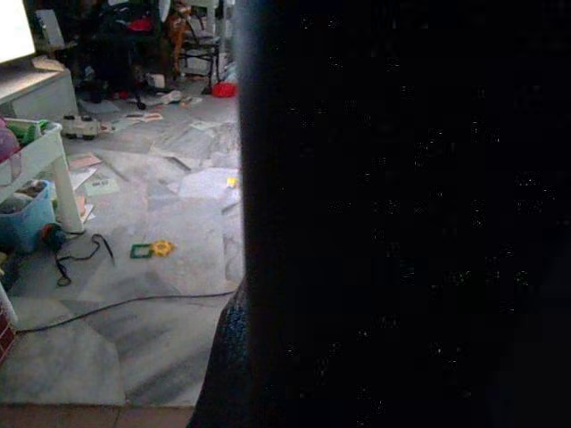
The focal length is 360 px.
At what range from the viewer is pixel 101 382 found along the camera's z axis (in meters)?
0.857

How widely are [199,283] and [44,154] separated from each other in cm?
58.7

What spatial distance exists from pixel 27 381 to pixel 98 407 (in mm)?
186

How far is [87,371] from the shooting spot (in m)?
0.873

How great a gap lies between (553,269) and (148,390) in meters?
0.972

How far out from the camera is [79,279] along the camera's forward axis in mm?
1103

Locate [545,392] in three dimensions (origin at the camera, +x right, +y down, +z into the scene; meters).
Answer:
(0.043, 0.030, 0.060)

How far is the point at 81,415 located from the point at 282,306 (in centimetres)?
96.6

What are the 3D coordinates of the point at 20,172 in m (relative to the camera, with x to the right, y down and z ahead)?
(-0.679, -0.100, 0.922)

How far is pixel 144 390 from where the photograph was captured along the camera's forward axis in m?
0.852

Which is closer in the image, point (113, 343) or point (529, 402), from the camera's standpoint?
point (529, 402)

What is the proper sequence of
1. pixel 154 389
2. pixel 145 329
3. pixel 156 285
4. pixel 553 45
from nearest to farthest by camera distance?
pixel 553 45 < pixel 154 389 < pixel 145 329 < pixel 156 285

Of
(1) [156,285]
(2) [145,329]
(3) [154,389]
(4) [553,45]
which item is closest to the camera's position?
(4) [553,45]

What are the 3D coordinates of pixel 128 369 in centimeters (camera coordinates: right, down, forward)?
(-38.9, 38.9, 88.9)

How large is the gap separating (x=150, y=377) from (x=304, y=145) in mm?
984

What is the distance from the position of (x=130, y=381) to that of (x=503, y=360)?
38.72 inches

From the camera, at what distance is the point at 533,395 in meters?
0.060

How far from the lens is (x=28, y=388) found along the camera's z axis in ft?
2.717

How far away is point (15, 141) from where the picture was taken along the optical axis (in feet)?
3.047

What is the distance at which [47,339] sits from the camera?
3.048 ft

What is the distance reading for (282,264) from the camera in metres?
0.056

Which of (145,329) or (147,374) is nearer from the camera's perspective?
(147,374)

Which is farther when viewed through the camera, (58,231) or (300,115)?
(58,231)
